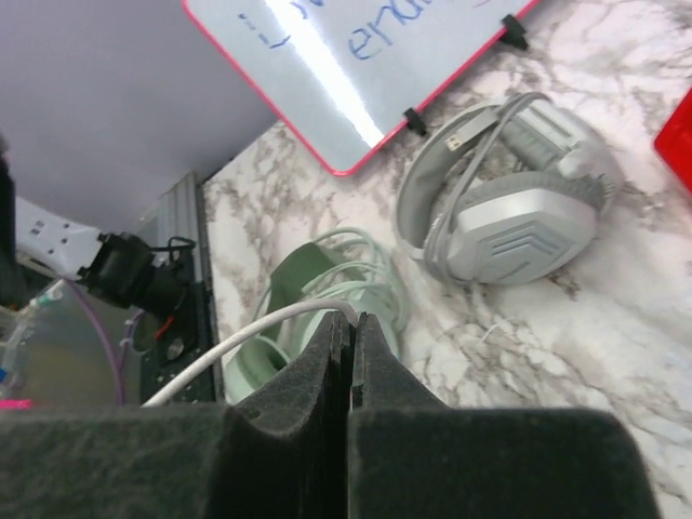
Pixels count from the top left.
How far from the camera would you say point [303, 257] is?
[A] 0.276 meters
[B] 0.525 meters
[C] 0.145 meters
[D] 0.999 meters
[B]
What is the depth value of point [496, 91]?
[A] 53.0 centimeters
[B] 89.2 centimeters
[A]
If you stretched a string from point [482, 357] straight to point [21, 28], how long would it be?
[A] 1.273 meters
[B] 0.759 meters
[B]
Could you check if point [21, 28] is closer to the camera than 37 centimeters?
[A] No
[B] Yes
[A]
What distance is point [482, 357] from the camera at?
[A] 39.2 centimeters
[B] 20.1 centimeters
[A]
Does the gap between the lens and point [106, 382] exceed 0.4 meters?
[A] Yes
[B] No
[A]
